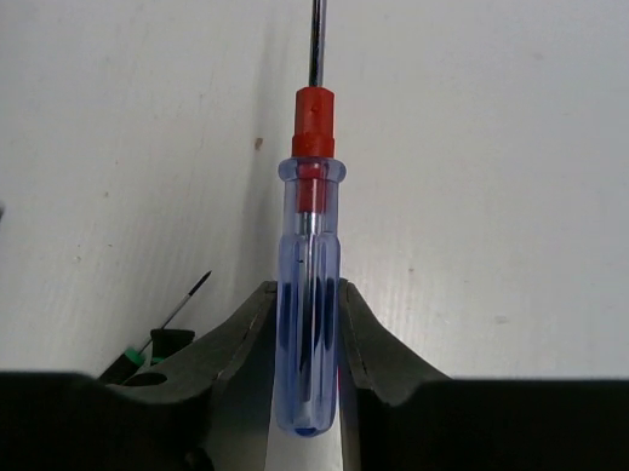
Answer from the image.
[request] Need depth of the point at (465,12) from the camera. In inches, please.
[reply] 10.7 in
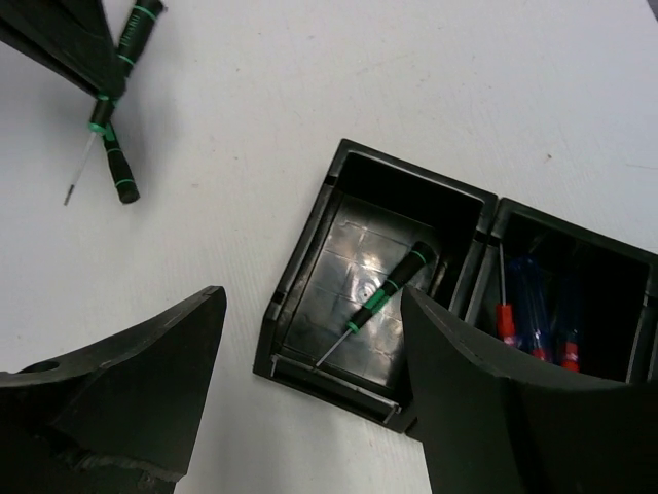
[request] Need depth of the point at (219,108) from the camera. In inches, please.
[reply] 15.1 in
